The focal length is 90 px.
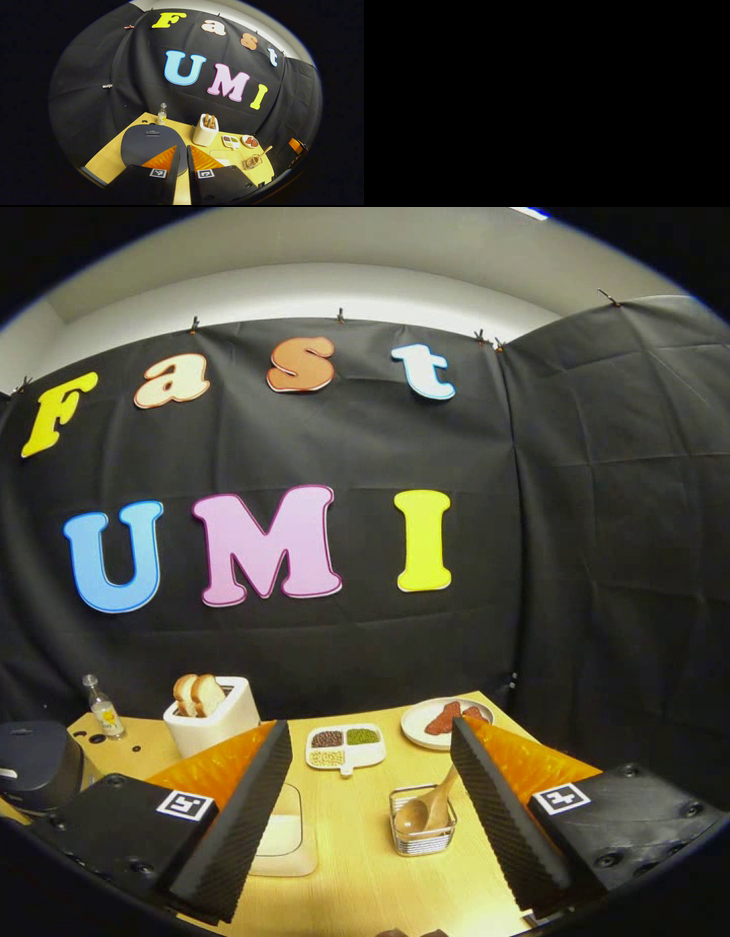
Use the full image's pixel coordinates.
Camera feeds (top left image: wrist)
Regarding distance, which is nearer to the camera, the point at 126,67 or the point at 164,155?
the point at 164,155

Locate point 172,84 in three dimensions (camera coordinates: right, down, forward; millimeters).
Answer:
(-77, -167, 740)

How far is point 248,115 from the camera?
0.757 meters

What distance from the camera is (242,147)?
0.540 metres

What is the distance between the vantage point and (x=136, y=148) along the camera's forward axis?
0.224m

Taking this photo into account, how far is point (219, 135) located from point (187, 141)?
1.033ft

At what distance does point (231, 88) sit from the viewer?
0.706 m

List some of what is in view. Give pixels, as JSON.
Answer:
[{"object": "cooker", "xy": [152, 144]}]

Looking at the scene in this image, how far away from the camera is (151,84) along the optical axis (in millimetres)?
739

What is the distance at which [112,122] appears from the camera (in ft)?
2.465

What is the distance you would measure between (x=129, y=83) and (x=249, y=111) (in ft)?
3.960

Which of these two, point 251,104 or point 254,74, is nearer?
point 254,74

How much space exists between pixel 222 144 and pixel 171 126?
0.430 metres

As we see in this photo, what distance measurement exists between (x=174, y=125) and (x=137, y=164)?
0.556 m

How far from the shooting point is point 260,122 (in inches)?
29.99

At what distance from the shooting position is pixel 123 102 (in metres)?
0.786

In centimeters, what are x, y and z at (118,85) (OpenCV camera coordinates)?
(-61.1, -19.4, 71.8)

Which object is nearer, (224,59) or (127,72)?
(224,59)
